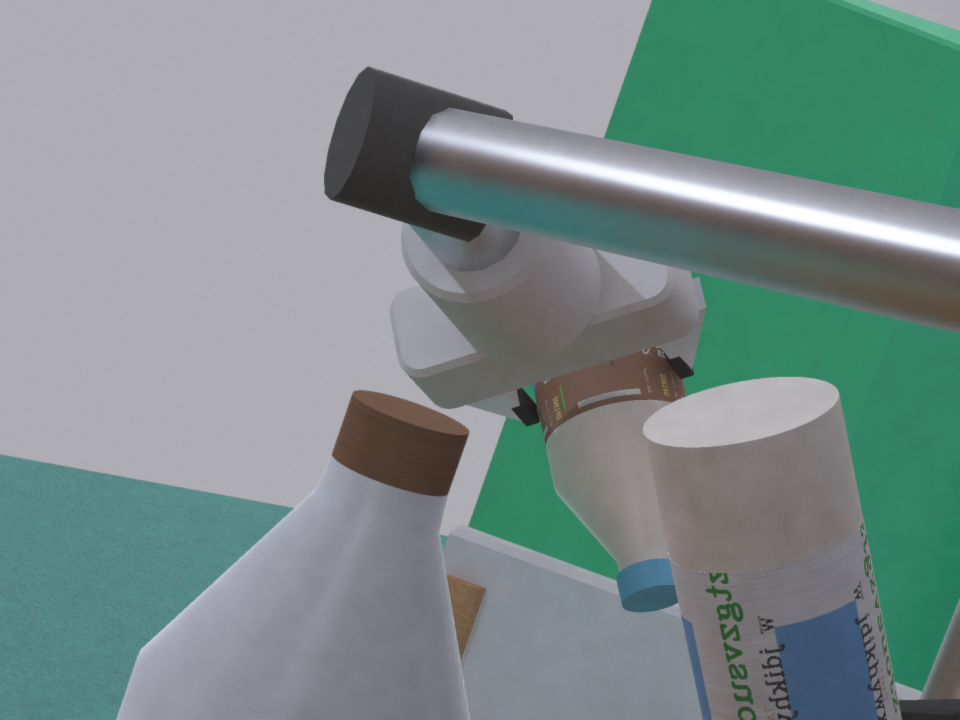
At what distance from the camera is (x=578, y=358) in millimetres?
1541

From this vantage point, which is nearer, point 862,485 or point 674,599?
point 674,599

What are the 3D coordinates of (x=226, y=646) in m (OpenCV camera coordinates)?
(-0.060, 0.068, 0.842)

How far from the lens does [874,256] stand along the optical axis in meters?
1.206

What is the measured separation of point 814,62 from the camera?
2606 millimetres

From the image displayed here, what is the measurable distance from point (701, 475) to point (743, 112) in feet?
5.358

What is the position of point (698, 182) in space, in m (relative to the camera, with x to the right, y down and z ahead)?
(0.078, -0.064, 1.271)

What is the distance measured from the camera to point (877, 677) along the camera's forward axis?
107.3 cm

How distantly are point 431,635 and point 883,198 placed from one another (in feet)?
1.371

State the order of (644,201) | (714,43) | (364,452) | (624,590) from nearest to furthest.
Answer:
(364,452)
(644,201)
(624,590)
(714,43)

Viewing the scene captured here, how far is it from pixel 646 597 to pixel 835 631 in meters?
0.529

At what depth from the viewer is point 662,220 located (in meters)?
1.277

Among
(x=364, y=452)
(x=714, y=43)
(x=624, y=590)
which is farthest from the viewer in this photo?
(x=714, y=43)

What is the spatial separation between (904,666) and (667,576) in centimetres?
106.0

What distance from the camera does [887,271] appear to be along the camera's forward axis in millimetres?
1202

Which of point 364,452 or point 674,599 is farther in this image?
point 674,599

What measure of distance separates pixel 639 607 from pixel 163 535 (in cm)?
417.7

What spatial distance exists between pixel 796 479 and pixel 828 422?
20mm

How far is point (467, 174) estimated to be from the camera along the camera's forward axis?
4.431 ft

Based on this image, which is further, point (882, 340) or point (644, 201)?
point (882, 340)

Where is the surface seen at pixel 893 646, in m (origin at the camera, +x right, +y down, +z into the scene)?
(0.302, 0.209, 2.594)

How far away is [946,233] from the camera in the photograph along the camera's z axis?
1.190m

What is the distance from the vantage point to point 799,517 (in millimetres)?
1047
